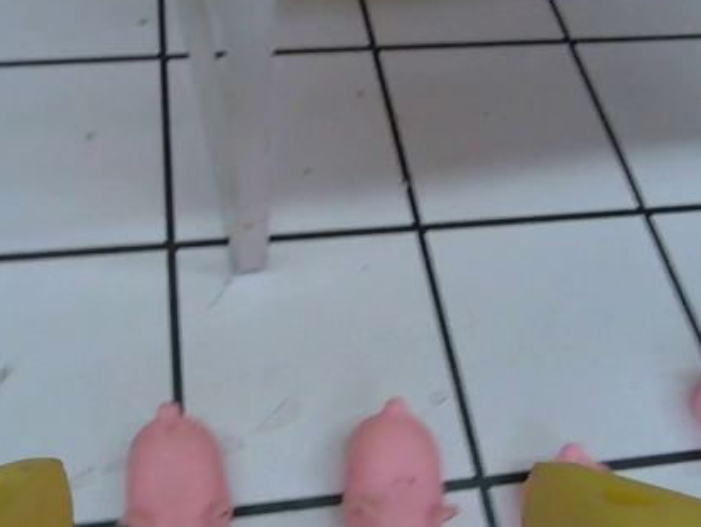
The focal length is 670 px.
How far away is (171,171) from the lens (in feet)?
0.890

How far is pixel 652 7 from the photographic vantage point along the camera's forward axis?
0.362 metres

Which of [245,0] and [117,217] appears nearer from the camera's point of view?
[245,0]

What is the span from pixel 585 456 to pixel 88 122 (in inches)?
9.03

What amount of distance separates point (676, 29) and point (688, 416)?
0.682ft

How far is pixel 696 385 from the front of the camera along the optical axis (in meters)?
0.261

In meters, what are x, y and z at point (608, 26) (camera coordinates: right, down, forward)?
(0.131, -0.121, 0.350)

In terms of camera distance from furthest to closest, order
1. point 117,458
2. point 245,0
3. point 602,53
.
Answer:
point 602,53 > point 117,458 > point 245,0

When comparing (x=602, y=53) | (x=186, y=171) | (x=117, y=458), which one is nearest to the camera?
(x=117, y=458)

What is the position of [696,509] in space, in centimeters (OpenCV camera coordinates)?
(3.9, 2.8, 8.0)

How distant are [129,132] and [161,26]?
0.213ft

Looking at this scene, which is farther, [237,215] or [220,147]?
[220,147]

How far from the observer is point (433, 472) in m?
0.207

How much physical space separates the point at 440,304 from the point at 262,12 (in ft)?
0.472

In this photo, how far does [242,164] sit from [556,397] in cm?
14.2

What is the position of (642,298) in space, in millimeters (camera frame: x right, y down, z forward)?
(115, 14, 276)

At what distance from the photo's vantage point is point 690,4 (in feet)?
1.203

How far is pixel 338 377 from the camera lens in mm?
241

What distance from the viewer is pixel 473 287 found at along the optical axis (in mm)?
266

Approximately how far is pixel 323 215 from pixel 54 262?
10.6cm

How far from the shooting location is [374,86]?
0.309 m

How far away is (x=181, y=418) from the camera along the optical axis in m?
0.203

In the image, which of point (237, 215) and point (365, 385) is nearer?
point (237, 215)
